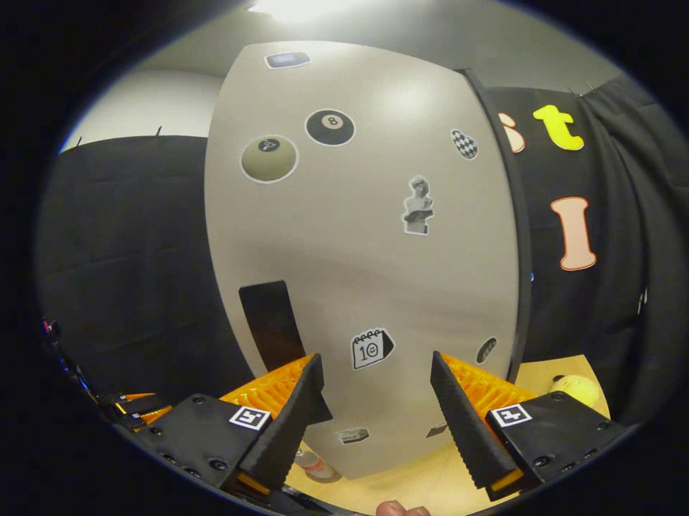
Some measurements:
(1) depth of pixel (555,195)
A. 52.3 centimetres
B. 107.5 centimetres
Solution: A
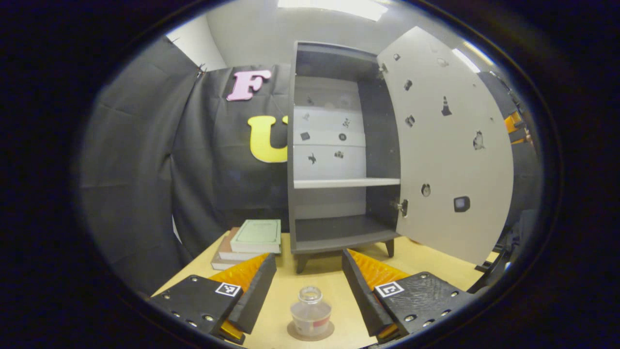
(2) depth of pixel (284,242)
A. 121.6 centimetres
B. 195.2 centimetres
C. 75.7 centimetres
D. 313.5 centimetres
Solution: C
